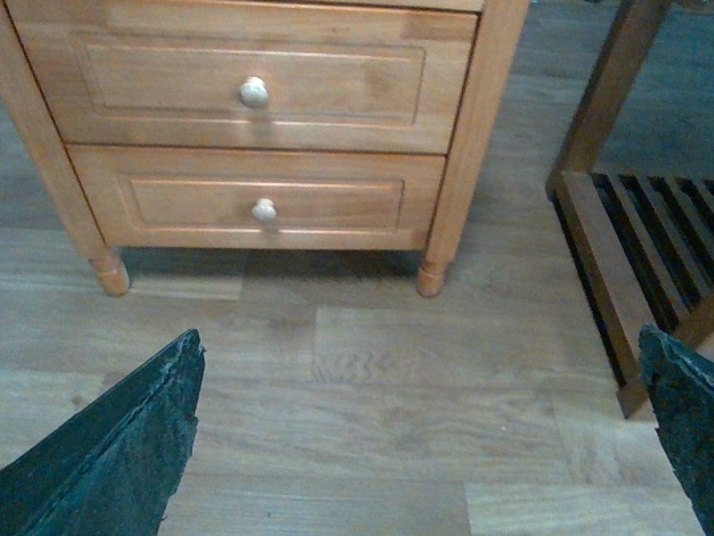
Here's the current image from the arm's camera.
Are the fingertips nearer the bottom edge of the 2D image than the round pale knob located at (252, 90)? yes
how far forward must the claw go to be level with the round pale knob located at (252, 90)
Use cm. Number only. 36.4
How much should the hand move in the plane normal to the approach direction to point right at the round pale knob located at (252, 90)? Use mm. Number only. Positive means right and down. (-108, 55)
